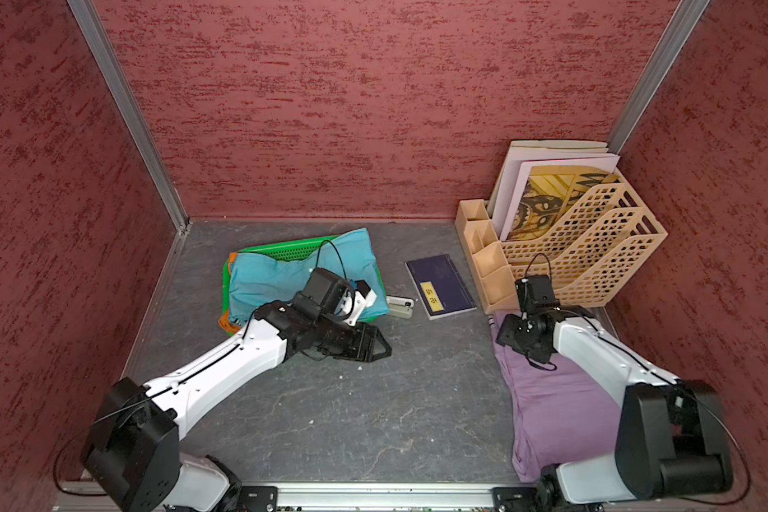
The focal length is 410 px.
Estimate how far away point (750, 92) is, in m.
0.701
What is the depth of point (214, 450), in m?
0.820
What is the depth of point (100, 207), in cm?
88.0
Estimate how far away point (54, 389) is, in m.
0.753
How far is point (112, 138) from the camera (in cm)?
93.0
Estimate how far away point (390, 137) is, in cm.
104.2
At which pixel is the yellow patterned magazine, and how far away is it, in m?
(548, 192), 0.995 m
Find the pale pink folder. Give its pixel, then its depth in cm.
(524, 156), 99.4 cm
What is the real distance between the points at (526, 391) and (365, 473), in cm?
38.6
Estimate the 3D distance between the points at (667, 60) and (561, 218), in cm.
38.9
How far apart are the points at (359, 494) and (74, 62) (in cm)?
101.2
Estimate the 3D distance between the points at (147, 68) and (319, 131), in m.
0.408
